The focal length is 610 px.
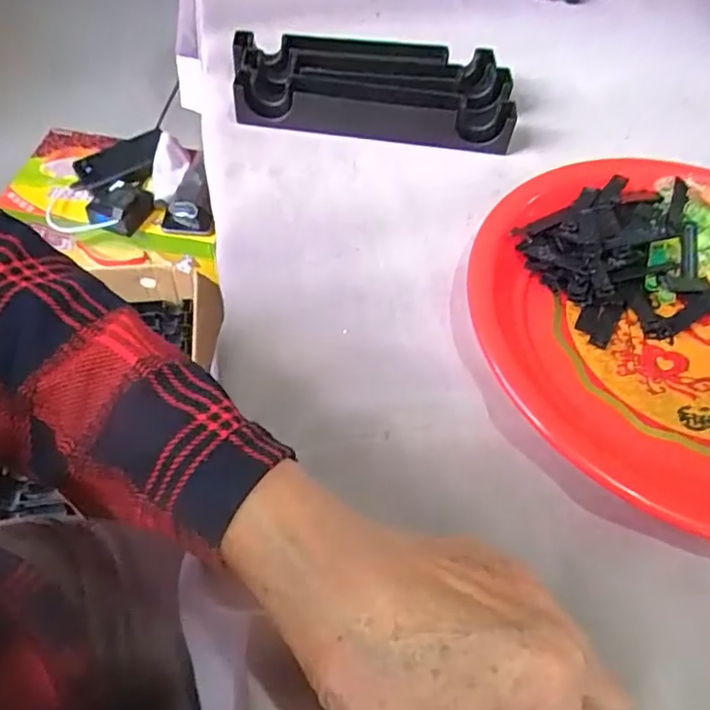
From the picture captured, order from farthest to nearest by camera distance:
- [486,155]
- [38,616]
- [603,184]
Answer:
1. [486,155]
2. [603,184]
3. [38,616]

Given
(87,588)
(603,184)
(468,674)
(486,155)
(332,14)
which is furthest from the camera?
(332,14)

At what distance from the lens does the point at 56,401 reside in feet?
0.635

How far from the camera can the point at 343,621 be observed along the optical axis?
0.553 ft

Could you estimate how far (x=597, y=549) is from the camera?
0.915 ft

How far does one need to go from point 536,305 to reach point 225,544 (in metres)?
0.247

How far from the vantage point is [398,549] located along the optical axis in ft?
0.623

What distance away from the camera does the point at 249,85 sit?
0.434 metres

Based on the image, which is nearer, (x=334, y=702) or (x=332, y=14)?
(x=334, y=702)

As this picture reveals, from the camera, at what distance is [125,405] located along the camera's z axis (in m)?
0.194

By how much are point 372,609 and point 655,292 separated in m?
0.282

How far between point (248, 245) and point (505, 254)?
15.4 cm

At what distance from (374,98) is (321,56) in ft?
0.196

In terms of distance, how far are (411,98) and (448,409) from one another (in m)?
0.241

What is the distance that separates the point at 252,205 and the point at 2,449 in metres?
0.220

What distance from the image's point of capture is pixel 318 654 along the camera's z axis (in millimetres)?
169

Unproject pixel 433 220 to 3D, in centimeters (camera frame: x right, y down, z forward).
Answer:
(5.2, -9.0, 40.6)

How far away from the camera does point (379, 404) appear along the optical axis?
0.311 m

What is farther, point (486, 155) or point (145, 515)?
point (486, 155)

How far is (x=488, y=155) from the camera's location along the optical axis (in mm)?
447

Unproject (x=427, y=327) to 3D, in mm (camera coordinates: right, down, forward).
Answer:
(41, -16, 348)

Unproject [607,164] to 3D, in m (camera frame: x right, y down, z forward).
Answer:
(0.171, -0.129, 0.412)
